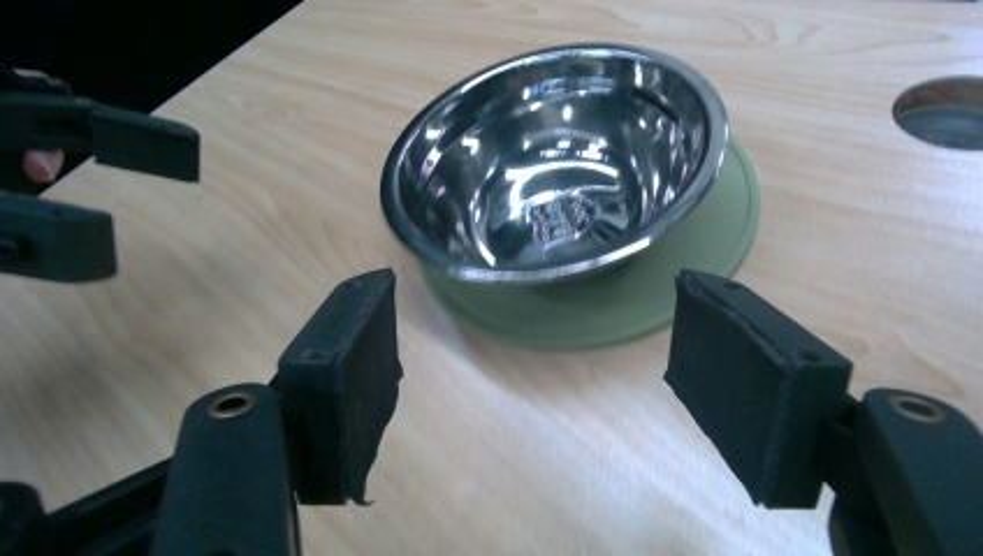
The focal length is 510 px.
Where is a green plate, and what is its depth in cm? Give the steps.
Position in the image: (592, 311)
Edge pixels: (472, 324), (757, 210)
Size in the image = sqrt((757 - 472)**2 + (324 - 210)**2) = 307 px
Physical size ~ 12.7 cm
Depth = focal length * physical size / size in the image = 510 * 12.7 / 307 = 21.1 cm
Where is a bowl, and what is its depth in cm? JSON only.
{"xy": [557, 158], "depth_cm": 24.4}
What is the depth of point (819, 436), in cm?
6.9
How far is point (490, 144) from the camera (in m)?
0.245
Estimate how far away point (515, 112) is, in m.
0.244
